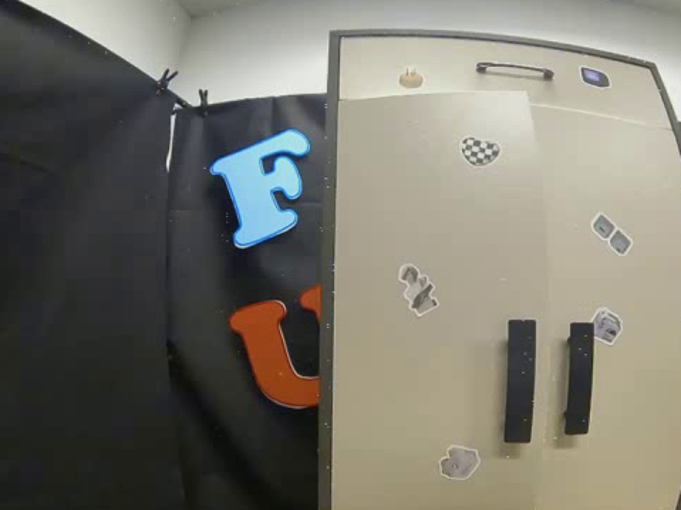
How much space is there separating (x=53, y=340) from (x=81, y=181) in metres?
0.385

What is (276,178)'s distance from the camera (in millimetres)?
1185

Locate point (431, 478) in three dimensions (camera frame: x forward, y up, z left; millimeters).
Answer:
(473, -293, -108)

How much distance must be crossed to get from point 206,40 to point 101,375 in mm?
1594

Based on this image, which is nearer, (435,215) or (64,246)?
(435,215)

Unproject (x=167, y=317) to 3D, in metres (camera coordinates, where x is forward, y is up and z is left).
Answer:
(1.142, -0.172, 0.457)

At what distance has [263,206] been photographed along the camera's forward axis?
3.868 ft

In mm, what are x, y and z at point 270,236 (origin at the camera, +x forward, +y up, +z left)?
(1168, 57, 177)

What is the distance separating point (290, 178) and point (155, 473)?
36.40 inches

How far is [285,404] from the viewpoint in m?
1.121

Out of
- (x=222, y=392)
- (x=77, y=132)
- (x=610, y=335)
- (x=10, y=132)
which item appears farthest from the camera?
(x=222, y=392)

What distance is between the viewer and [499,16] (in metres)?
1.561

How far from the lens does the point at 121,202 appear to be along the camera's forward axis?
993mm

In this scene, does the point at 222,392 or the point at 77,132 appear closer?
the point at 77,132

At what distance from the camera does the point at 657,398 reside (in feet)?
1.522

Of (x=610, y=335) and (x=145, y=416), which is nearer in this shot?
(x=610, y=335)

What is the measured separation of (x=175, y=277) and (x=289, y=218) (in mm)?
343

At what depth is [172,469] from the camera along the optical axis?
102.7 cm

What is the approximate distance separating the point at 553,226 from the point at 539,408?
250mm

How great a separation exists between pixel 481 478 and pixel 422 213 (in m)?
0.365

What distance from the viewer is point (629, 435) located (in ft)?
1.506

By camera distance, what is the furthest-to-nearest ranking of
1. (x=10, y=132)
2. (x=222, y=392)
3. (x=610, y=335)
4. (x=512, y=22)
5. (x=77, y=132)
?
1. (x=512, y=22)
2. (x=222, y=392)
3. (x=77, y=132)
4. (x=10, y=132)
5. (x=610, y=335)

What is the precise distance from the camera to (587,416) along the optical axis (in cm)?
46.1
